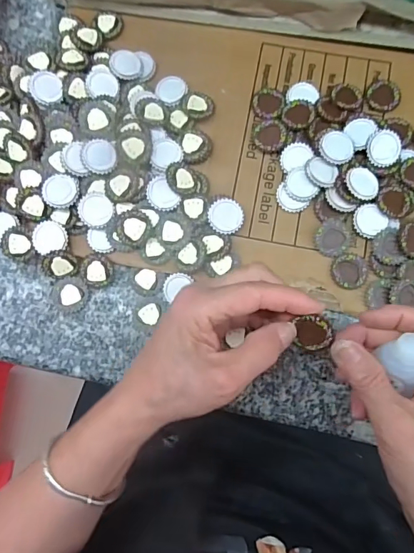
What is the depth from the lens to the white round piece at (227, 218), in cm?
34.6
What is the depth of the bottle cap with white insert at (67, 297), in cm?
35.6
